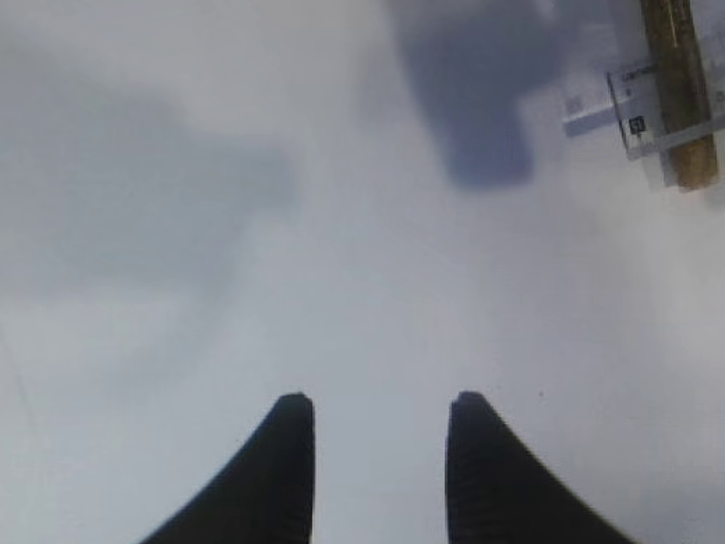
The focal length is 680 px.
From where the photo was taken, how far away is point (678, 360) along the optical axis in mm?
258

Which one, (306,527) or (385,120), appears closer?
(306,527)

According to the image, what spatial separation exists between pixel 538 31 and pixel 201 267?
13.9 cm

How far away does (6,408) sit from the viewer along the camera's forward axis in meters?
0.228

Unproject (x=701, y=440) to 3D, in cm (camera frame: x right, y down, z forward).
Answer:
(13.0, 6.4, 26.4)

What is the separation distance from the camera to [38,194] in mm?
220

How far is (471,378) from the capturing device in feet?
0.814

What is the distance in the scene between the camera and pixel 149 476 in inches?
9.35

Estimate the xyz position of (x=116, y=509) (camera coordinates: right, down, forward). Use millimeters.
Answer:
(-84, 81, 238)

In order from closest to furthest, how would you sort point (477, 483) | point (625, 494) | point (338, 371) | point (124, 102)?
point (477, 483)
point (124, 102)
point (338, 371)
point (625, 494)

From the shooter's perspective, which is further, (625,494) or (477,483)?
(625,494)

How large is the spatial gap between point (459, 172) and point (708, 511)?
0.544 feet

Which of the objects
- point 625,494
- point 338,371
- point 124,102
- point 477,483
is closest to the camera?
point 477,483

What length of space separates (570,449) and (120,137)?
193mm

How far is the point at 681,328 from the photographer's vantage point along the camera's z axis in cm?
25.6

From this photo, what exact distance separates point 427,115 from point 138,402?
138 millimetres

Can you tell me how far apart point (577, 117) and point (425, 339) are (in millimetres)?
94

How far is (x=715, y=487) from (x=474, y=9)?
0.662ft

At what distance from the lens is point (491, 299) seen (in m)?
0.245

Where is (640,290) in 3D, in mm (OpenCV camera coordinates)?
(102, 7, 252)

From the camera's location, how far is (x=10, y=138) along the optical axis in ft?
0.710

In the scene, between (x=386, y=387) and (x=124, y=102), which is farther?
(x=386, y=387)

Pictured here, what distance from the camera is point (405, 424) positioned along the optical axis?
24.7 centimetres
